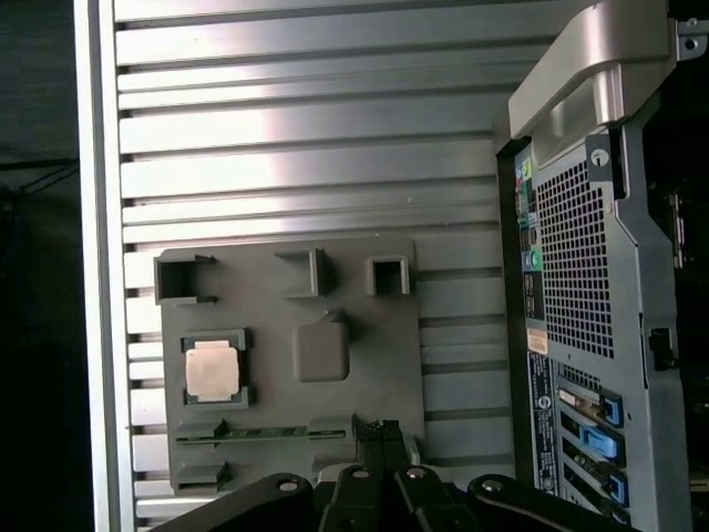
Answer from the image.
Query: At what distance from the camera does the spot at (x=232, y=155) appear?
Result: ~15.2 inches
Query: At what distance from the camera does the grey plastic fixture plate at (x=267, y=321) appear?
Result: ~14.7 inches
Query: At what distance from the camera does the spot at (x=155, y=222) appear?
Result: ~15.2 inches
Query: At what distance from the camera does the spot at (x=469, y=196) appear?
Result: ~14.9 inches
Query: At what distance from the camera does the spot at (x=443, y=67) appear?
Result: ~15.0 inches
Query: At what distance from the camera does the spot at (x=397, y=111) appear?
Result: ~15.0 inches
